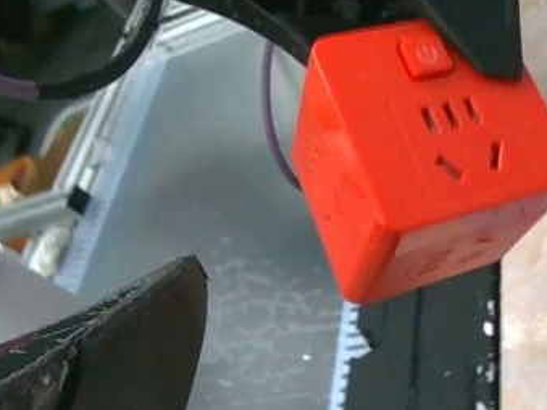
point (352, 37) camera range - 19 centimeters
farther object (point (467, 394) | point (410, 97)) - Point (467, 394)
true distance point (542, 226) to point (467, 394) - 14 centimeters
